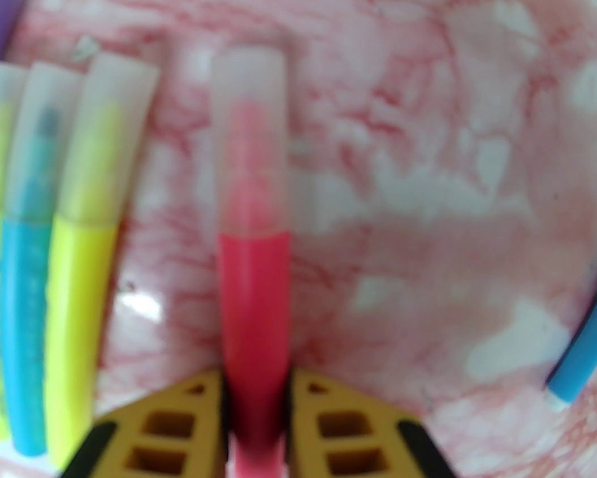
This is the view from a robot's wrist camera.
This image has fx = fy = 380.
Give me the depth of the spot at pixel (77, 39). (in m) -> 0.068 m
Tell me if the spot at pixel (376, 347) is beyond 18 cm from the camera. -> no
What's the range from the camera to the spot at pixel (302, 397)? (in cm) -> 7.7 cm
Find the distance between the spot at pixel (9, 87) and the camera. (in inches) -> 2.4 in
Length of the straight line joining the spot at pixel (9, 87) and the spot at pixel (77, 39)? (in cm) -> 2.0 cm
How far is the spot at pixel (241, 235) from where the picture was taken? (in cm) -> 7.1 cm
